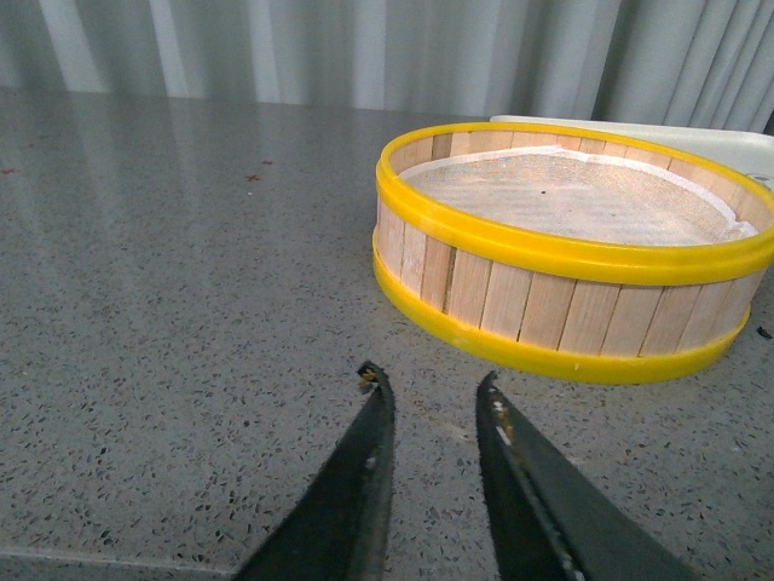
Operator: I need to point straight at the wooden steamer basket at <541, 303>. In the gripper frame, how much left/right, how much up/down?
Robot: right: 57 millimetres, down: 36 millimetres
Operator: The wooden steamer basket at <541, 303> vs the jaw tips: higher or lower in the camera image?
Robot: higher
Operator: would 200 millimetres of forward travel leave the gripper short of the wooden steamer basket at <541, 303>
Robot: no
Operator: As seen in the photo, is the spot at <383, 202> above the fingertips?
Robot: yes
